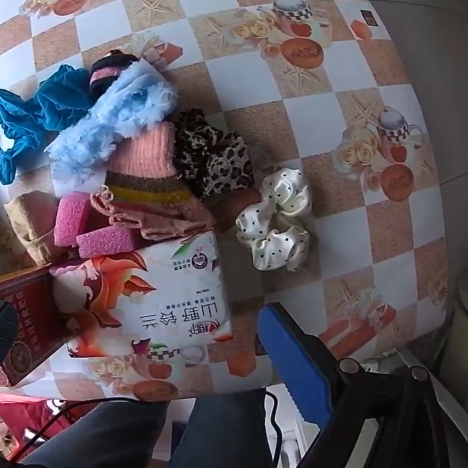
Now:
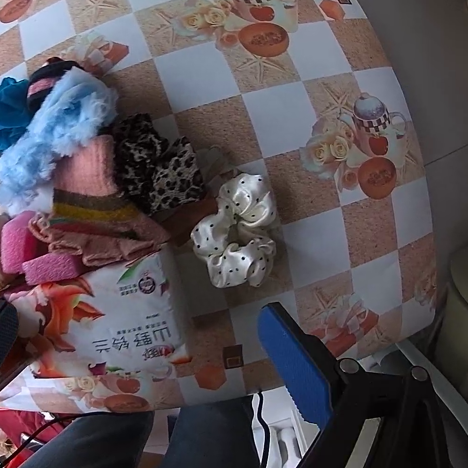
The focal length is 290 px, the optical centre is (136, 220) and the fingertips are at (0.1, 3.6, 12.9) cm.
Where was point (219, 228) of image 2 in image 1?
[264, 214]
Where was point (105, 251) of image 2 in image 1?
[162, 227]
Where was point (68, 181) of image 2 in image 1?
[124, 164]
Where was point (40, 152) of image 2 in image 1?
[102, 133]
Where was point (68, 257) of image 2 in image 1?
[126, 230]
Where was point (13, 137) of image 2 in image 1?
[71, 119]
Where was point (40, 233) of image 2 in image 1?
[101, 205]
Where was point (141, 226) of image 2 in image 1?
[191, 209]
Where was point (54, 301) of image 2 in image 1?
[105, 275]
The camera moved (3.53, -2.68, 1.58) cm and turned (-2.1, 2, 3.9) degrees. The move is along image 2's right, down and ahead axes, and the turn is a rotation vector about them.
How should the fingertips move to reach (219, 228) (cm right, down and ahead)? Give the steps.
In image 1: (264, 214)
Lens distortion: small
With the camera's turn undone = (264, 214) rotated by (2.1, -2, -3.9) degrees = (251, 195)
Shift in y = 195 - 228 = -33 px
Pixels from centre = 195 - 220 = -25 px
Depth = (focal length · move down - pixels from centre · move ahead) / shift = (290 · (-2.68) - (-25) · 1.58) / (-33) = (-777.2 - (-39.5)) / (-33) = -737.7 / (-33) = 22.4 cm
Right of the camera ≈ 6.6 cm
Down from the camera ≈ 0.7 cm
Offset = (right, down, depth) - fingertips = (6.6, 0.7, 22.4) - (0.1, 3.6, 12.9) = (6.5, -2.9, 9.5) cm
Between the fingers? no
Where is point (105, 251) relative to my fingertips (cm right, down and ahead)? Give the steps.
In image 1: (162, 227)
Lens distortion: small
With the camera's turn undone = (162, 227) rotated by (2.1, -2, -3.9) degrees = (152, 215)
Shift in x = 152 - 105 = 47 px
Pixels from centre = 152 - 136 = 16 px
Depth = (focal length · move right - pixels from centre · move ahead) / shift = (290 · 3.53 - 16 · 1.58) / 47 = (1023.7 - 25.28) / 47 = 998.42 / 47 = 21.2 cm
Right of the camera = (x - centre x) · depth / focal length = (105 - 136) · 21.2 / 290 = -2.3 cm
Down from the camera = (y - centre y) · depth / focal length = (251 - 220) · 21.2 / 290 = 2.3 cm
Offset = (right, down, depth) - fingertips = (-2.3, 2.3, 21.2) - (0.1, 3.6, 12.9) = (-2.4, -1.3, 8.3) cm
Between the fingers? no
